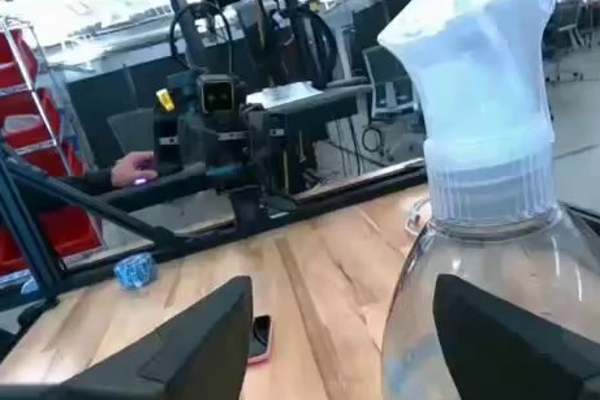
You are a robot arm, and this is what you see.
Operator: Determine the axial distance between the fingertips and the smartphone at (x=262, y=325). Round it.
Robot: 30 centimeters
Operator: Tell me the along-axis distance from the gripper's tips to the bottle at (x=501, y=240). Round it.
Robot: 2 centimeters
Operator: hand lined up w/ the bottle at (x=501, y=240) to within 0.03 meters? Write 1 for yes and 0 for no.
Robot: 0
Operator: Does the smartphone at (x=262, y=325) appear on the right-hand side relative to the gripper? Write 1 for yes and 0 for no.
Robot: 0
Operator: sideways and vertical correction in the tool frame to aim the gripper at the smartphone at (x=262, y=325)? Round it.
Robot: left by 6 centimeters / down by 21 centimeters
